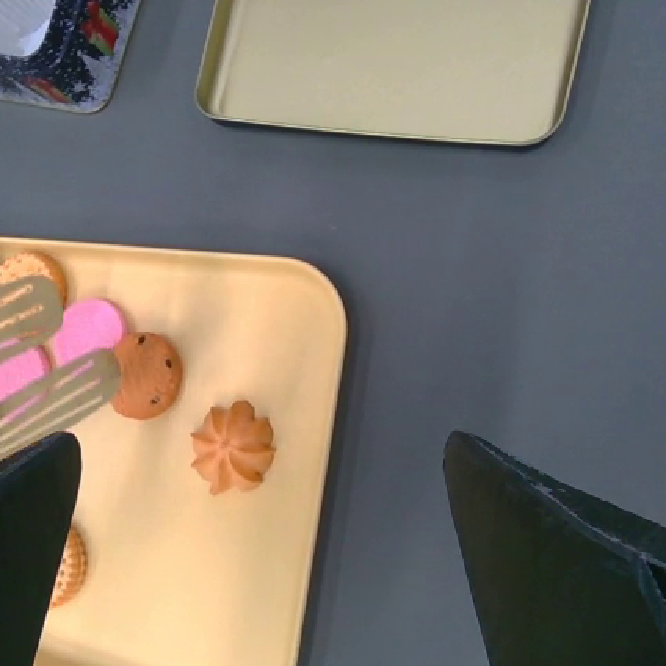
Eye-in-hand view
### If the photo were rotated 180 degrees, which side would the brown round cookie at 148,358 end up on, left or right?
right

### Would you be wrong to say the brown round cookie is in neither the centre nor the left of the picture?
yes

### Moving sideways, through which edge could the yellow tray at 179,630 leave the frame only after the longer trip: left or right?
right

